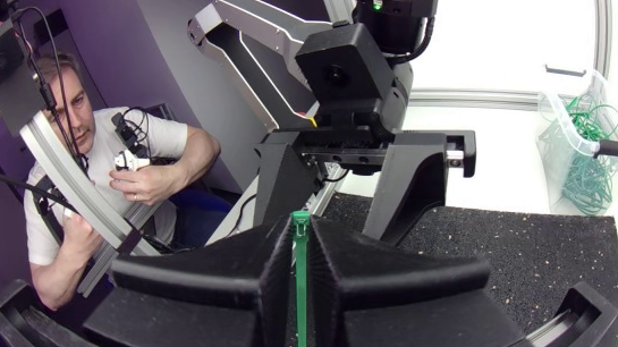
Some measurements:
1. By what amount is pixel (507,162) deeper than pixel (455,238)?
approx. 6.6 centimeters
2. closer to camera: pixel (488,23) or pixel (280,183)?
pixel (280,183)
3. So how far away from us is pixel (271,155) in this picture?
approx. 17.4 centimeters
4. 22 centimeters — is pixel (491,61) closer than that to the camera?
nope
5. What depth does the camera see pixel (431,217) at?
approx. 39.1 centimeters
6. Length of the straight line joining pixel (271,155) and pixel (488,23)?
approx. 63.0 centimeters
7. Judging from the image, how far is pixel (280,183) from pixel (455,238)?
approx. 31.8 centimeters
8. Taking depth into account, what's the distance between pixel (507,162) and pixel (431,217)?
approx. 22.1 centimeters
